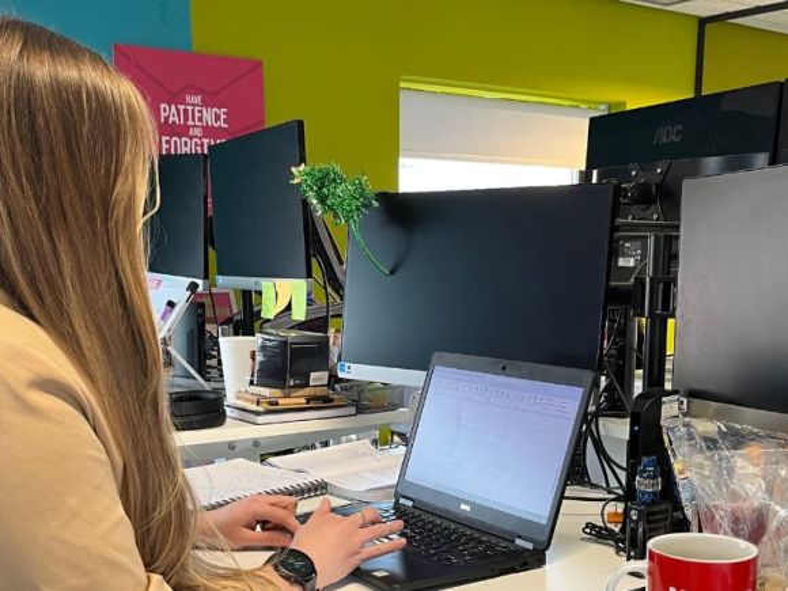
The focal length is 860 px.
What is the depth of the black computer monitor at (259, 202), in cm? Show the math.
Edge pixels: (255, 131), (265, 278)
Physical span: about 32.8 cm
Apparent span = sqrt((265 - 255)^2 + (278 - 131)^2) = 147 px
Depth = focal length * physical span / apparent span = 860 * 32.8 / 147 = 191.9 cm
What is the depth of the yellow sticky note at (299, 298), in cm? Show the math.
Edge pixels: (299, 280), (298, 320)
Physical span: about 8.3 cm
Apparent span = sqrt((299 - 298)^2 + (320 - 280)^2) = 40 px
Depth = focal length * physical span / apparent span = 860 * 8.3 / 40 = 178.5 cm
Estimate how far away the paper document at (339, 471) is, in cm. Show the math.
Edge pixels: (267, 460), (394, 488)
Physical span: about 22.7 cm
Apparent span = sqrt((394 - 267)^2 + (488 - 460)^2) = 130 px
Depth = focal length * physical span / apparent span = 860 * 22.7 / 130 = 150.2 cm
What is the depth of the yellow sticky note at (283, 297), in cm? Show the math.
Edge pixels: (283, 280), (283, 311)
Physical span: about 6.5 cm
Apparent span = 311 - 280 = 31 px
Depth = focal length * physical span / apparent span = 860 * 6.5 / 31 = 180.3 cm
